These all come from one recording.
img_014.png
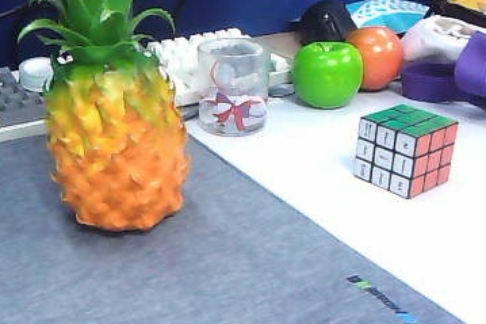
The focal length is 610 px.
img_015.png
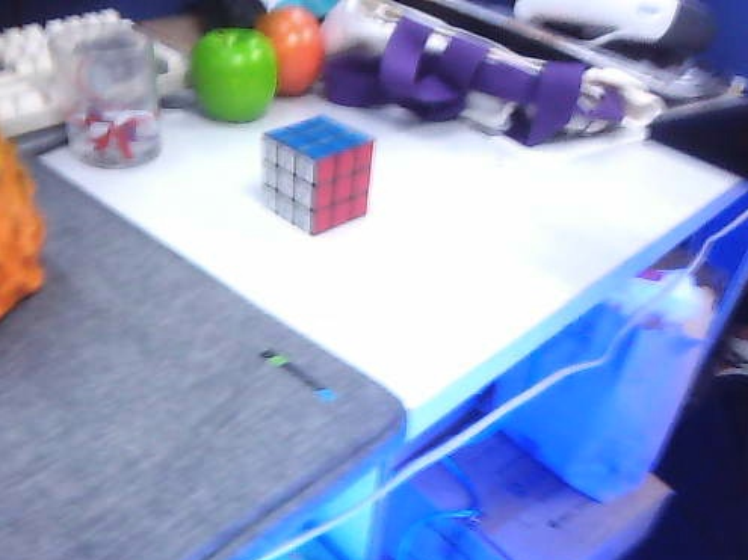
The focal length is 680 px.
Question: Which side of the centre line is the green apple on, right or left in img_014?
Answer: right

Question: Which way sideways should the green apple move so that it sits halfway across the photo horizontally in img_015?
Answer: right

